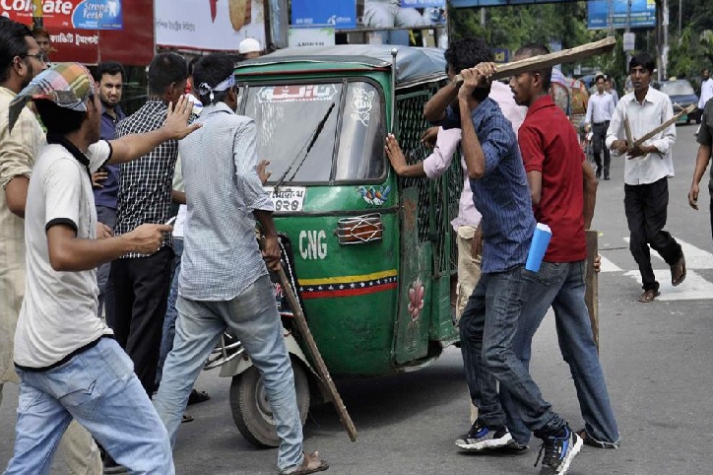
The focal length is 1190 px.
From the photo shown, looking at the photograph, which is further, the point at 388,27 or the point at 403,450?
the point at 388,27

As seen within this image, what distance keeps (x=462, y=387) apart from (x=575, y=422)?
1.20 metres

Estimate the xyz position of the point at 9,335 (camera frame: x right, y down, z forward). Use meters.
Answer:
(-1.55, 0.44, 5.32)

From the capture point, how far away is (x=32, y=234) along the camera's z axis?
13.7 feet

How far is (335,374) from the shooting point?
6686 millimetres

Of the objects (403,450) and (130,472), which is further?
(403,450)

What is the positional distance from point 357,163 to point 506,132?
1.21 m

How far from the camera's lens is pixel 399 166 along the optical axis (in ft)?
21.5

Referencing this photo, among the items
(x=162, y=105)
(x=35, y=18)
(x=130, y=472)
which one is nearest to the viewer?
(x=130, y=472)

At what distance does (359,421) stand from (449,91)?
2.22m

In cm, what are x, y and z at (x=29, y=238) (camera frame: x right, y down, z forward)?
(-115, 1, 418)

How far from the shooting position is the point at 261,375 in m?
5.95

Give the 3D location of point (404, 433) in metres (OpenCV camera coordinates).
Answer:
(0.27, 1.10, 6.69)

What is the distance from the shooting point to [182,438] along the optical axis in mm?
6853

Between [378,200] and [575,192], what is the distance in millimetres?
1140

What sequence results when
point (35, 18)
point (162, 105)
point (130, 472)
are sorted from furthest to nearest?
point (35, 18)
point (162, 105)
point (130, 472)

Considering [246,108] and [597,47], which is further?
[246,108]

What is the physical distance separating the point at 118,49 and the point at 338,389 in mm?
8785

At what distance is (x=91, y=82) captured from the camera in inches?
167

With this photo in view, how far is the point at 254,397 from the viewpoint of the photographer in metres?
6.41

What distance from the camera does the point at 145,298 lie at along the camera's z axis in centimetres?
638

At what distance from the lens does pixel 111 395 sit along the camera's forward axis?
415cm

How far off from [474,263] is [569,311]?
0.77m
